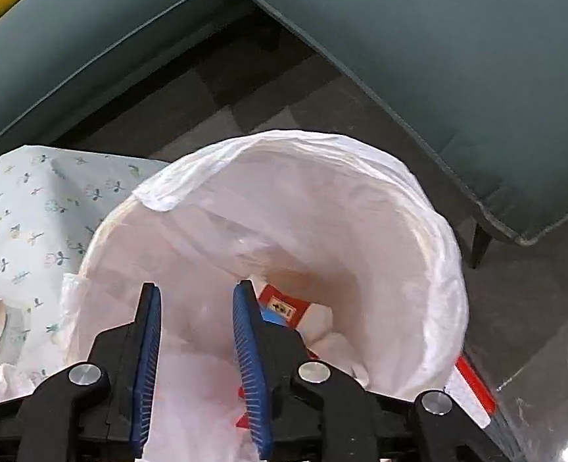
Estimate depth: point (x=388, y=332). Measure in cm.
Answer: Roughly 34.6 cm.
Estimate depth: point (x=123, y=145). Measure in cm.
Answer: Roughly 99.9 cm.
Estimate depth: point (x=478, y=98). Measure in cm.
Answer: Roughly 37.4 cm.
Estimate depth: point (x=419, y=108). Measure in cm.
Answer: Roughly 43.0 cm.
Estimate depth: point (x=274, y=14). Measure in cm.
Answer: Roughly 62.8 cm.
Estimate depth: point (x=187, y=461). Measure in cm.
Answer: Roughly 23.3 cm.
